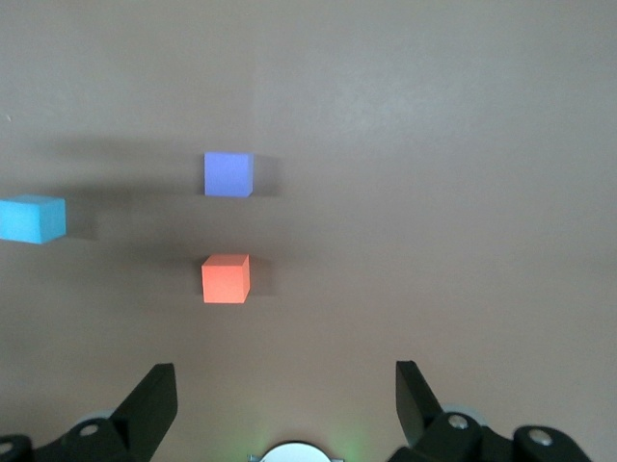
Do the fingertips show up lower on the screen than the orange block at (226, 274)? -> Yes.
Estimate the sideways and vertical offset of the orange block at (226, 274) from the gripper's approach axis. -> The alignment correction needed for the orange block at (226, 274) in the end effector's frame is 114 mm to the left and 51 mm down.
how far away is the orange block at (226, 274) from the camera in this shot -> The orange block at (226, 274) sits about 565 mm away.
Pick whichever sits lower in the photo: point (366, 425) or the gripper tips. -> Point (366, 425) is lower in the photo.
